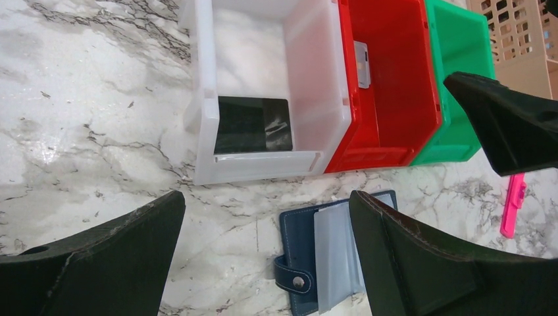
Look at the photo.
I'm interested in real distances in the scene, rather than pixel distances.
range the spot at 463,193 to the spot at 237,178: 364 millimeters
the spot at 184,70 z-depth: 254 millimeters
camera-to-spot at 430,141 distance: 309 millimeters
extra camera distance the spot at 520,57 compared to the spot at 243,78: 149 millimeters
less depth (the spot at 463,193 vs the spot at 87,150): the spot at 87,150
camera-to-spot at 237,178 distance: 237 millimeters
